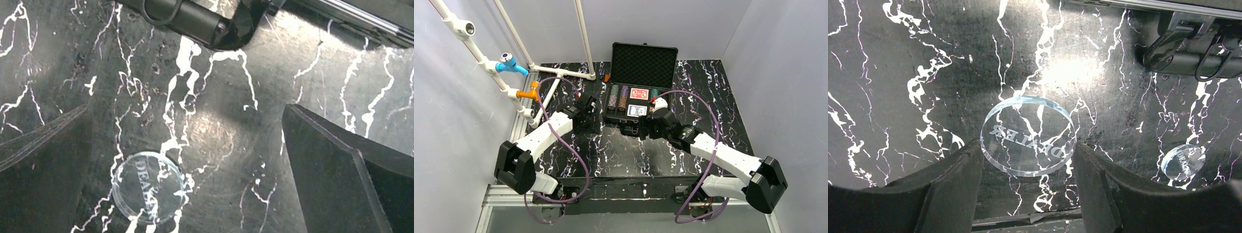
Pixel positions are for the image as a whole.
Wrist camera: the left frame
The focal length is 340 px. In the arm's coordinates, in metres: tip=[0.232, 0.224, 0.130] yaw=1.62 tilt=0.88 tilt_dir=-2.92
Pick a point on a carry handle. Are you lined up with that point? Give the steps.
Carry handle: at (173, 9)
Spot straight below the gripper: (211, 88)
Error right in the image ~ -0.021 m
Error up in the image ~ 0.057 m
Image right, in the arm's axes = (cos(yaw), sin(yaw)) = (cos(1.62), sin(1.62)) = (-0.049, 0.999)
Image up, in the arm's axes = (-sin(yaw), cos(yaw)) = (-0.999, -0.049)
Move = error right * image right + error up * image up = -0.021 * (-0.049, 0.999) + 0.057 * (-0.999, -0.049) = (-0.056, -0.024) m
New position = tip + move = (0.232, 0.224) + (-0.056, -0.024) = (0.176, 0.200) m
Distance to move = sqrt((-0.056)**2 + (-0.024)**2) = 0.061 m
Lined up (within 0.02 m)? 0.061 >= 0.02, so no
